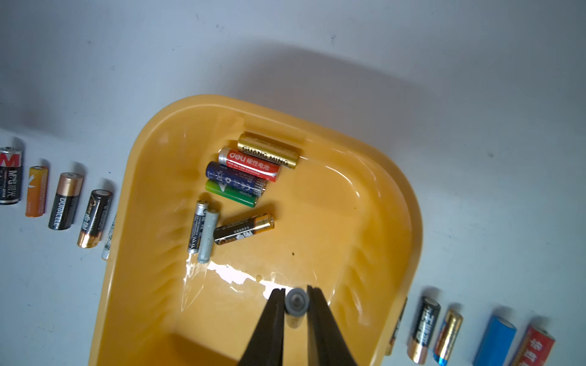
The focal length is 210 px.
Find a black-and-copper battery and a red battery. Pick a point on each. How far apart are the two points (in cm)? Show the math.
Black-and-copper battery: at (70, 179), depth ≈ 17.6 cm
Red battery: at (233, 158), depth ≈ 15.4 cm
Offset across the image ≈ 14.8 cm
Depth offset = 17.6 - 15.4 = 2.2 cm
Total distance = √(offset across the image² + depth offset²) = √(14.8² + 2.2²) = 15.0 cm
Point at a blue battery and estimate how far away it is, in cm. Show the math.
Location: (235, 178)
Opposite edges: (206, 168), (265, 189)
Apparent span = √((265 - 206)² + (189 - 168)²) = 63 px
Actual span ≈ 4.8 cm
Depth = focal length · actual span / apparent span = 210 · 4.8 / 63 = 16.0 cm
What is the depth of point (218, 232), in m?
0.169
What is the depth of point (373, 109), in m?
0.160
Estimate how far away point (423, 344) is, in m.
0.164
